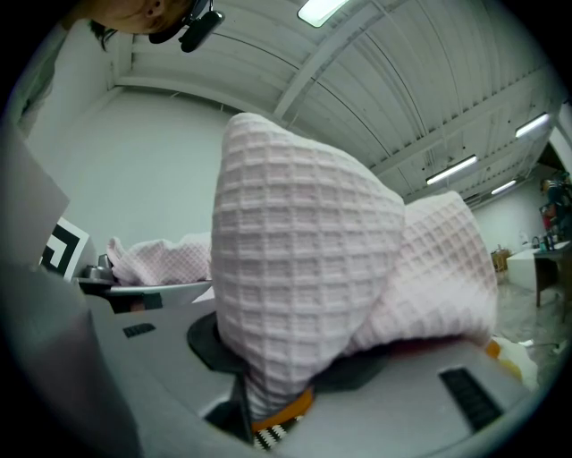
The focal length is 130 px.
From where the picture was taken, the spot at pixel (369, 159) is about 6.6 ft away.
Straight-line distance, the spot at pixel (385, 131) to the spot at pixel (300, 104): 4.2 ft.
Between the spot at pixel (369, 159) and the spot at pixel (385, 135), the distance is 1.7 ft.
In this image, the depth of the spot at pixel (213, 114) is roughly 3.4 ft.
The real-world distance between the spot at pixel (196, 148) and the spot at pixel (213, 114) is approximately 1.8 ft.
